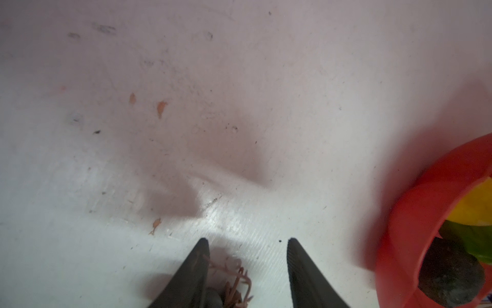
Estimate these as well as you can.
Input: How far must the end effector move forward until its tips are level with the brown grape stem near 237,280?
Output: 0.7 inches.
